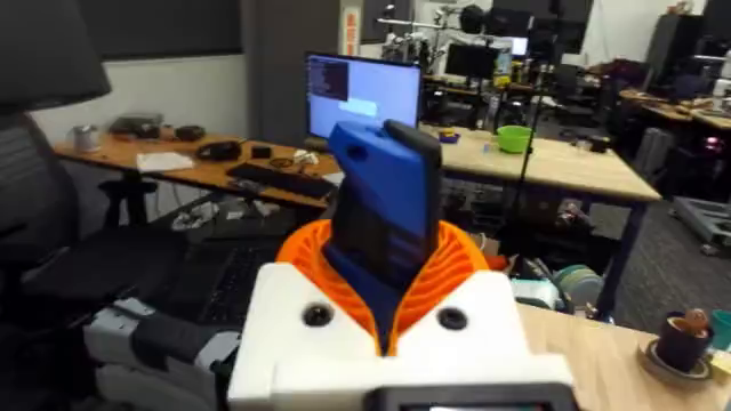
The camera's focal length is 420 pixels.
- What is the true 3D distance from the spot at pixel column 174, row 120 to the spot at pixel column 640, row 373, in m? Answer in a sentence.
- The spot at pixel column 174, row 120 and the spot at pixel column 640, row 373 sit about 2.88 meters from each other.
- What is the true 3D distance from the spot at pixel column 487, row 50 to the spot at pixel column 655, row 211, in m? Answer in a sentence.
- The spot at pixel column 487, row 50 and the spot at pixel column 655, row 211 sit about 2.73 meters from each other.
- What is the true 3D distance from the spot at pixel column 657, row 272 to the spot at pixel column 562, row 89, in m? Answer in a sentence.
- The spot at pixel column 657, row 272 and the spot at pixel column 562, row 89 sit about 4.49 meters from each other.
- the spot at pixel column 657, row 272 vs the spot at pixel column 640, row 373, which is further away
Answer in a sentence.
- Comparing the spot at pixel column 640, row 373 and the spot at pixel column 657, row 272, the more distant object is the spot at pixel column 657, row 272.
